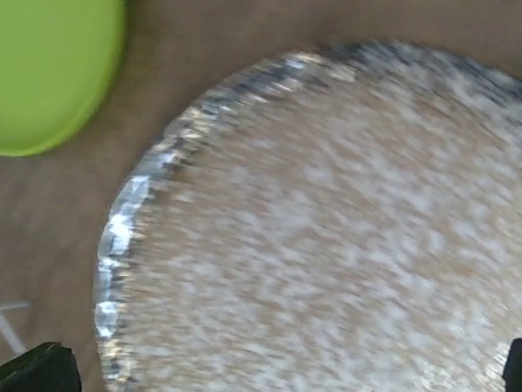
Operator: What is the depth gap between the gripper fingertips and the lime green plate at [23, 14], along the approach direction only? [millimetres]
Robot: 233 millimetres.
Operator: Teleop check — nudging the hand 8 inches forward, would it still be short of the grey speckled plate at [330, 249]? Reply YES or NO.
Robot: NO.
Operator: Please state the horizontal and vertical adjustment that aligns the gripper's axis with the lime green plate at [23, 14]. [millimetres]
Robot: Left by 166 millimetres; up by 58 millimetres.
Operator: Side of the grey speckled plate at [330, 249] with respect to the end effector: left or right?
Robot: Right.
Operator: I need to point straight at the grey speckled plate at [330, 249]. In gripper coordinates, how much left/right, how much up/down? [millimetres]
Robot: Right by 20 millimetres; down by 45 millimetres.
